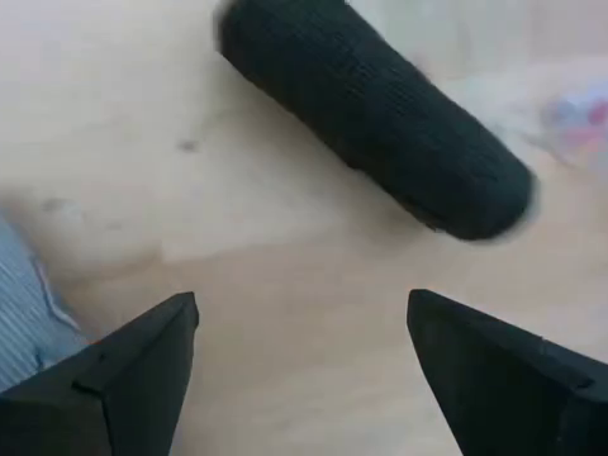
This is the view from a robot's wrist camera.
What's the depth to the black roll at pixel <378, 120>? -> It's 11.7 centimeters away.
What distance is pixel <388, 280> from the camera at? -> Roughly 15.1 centimeters from the viewpoint.
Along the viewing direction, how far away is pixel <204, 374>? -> About 13.5 centimeters.
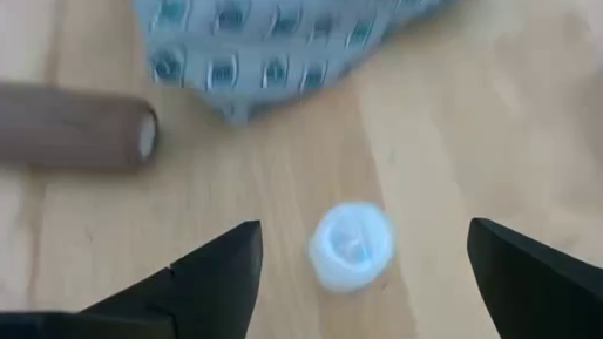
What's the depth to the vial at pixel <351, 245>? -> It's 20.3 centimeters away.
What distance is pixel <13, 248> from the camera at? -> Roughly 21.3 centimeters from the viewpoint.
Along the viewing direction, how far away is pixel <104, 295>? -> About 20.4 centimeters.
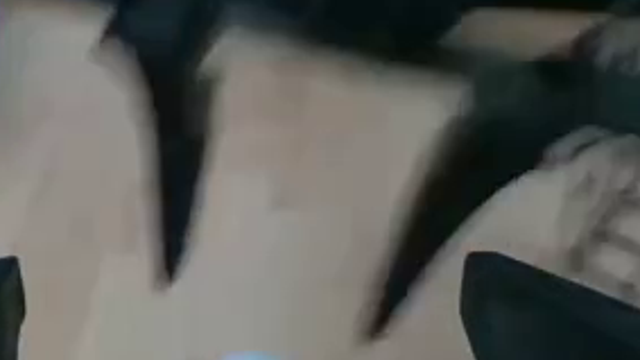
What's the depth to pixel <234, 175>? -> It's 39.6 centimeters away.
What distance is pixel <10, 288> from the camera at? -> Roughly 9.2 centimeters from the viewpoint.
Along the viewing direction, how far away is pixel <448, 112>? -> About 44.2 centimeters.
